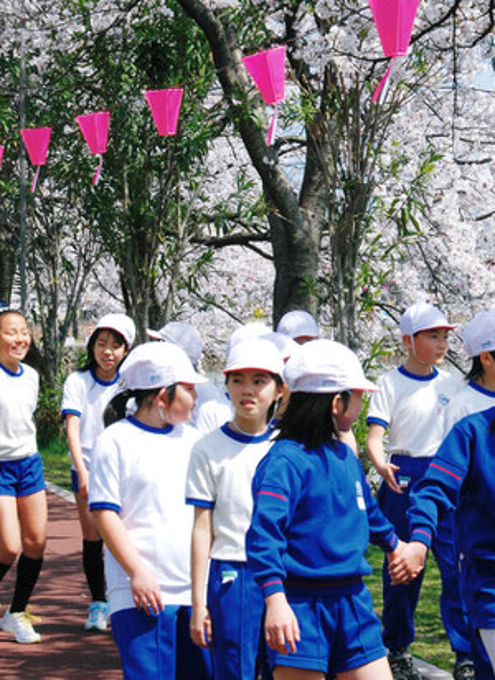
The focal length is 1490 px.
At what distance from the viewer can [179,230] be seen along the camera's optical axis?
17.6 m

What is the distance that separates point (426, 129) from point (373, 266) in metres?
5.94

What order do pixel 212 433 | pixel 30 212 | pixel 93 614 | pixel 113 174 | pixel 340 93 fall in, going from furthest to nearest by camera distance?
pixel 30 212
pixel 113 174
pixel 340 93
pixel 93 614
pixel 212 433

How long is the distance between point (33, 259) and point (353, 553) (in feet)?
57.3

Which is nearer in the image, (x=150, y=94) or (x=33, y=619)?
(x=33, y=619)

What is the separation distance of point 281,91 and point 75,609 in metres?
4.31

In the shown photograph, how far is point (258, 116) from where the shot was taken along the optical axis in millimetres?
13873

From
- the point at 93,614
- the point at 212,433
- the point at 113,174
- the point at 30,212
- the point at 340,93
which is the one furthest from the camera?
the point at 30,212

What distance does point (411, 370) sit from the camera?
752cm

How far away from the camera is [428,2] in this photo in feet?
45.9

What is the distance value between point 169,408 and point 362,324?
30.8ft

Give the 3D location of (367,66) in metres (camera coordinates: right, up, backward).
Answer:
(0.99, 2.25, -12.36)

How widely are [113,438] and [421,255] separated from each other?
1515 cm

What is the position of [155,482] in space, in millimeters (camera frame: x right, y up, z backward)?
(-334, -520, -5435)

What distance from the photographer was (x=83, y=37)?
57.4 feet

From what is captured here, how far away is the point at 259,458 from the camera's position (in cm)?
527

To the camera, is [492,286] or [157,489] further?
[492,286]

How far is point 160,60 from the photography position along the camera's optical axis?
17.3m

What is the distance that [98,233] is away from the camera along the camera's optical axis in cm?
1945

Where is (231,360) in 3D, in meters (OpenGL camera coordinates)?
(-0.05, -0.07, -5.11)

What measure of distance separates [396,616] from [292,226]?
702 centimetres

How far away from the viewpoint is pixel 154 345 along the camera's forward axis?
18.2ft

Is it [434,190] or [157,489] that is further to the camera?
[434,190]
